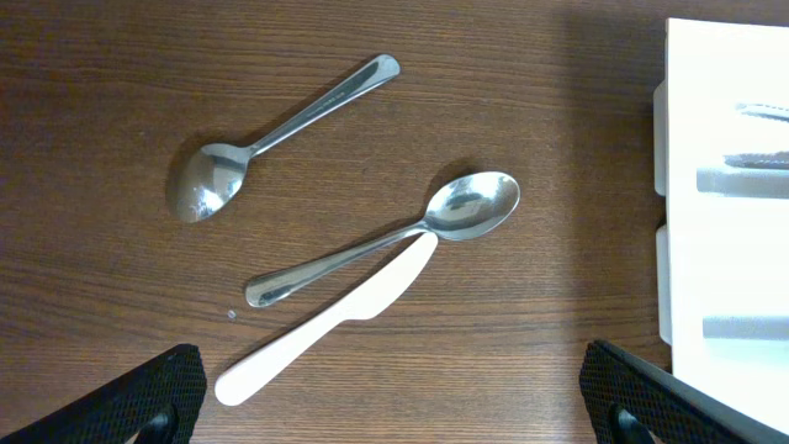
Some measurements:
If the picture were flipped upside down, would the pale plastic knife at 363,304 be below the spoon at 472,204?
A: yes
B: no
B
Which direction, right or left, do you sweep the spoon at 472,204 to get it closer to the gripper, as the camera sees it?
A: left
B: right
A
